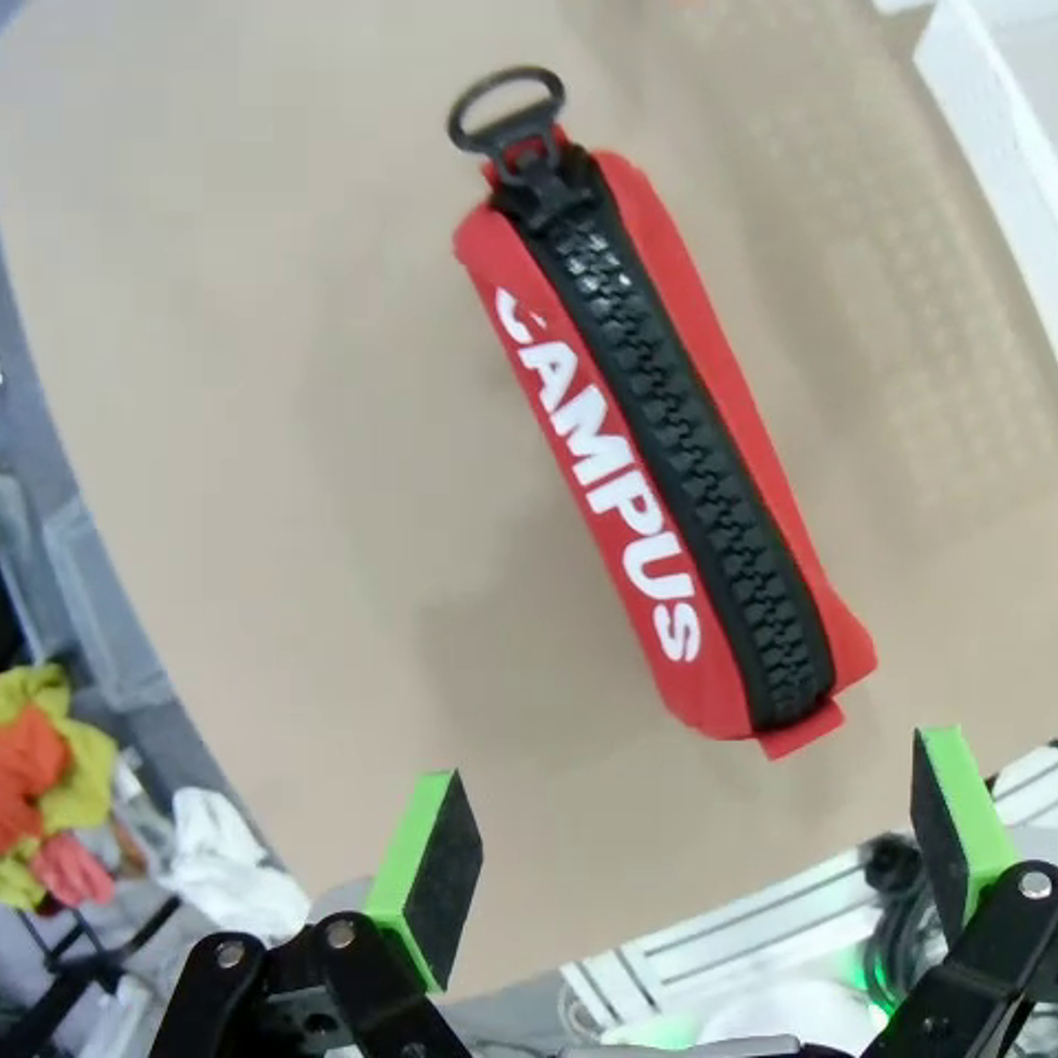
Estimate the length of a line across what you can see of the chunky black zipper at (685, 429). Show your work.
True size ≈ 2.4 cm
Endpoints: (639, 452), (718, 413)
Size in pixels = √((718 - 639)² + (452 - 413)²) = 88 px
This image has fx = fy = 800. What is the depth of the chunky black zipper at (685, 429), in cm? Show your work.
Distance = focal length · true size / size in pixels = 800 · 2.4 / 88 = 21.8 cm
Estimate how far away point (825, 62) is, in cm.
29.2
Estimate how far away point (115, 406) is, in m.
0.315
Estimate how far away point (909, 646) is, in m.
0.332
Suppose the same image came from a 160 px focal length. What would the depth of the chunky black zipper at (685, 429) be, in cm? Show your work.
Distance = focal length · true size / size in pixels = 160 · 2.4 / 88 = 4.4 cm
